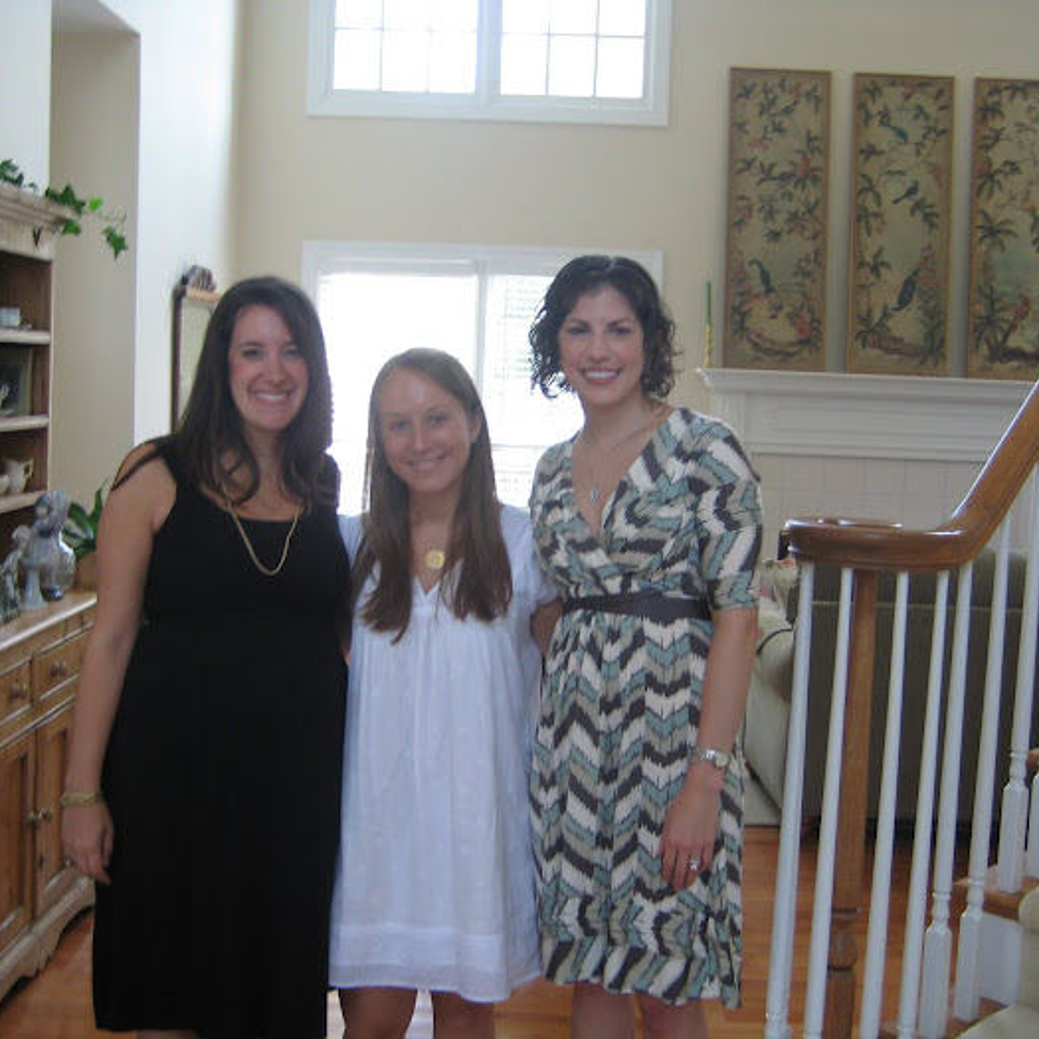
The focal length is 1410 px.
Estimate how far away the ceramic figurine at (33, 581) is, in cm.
352.1
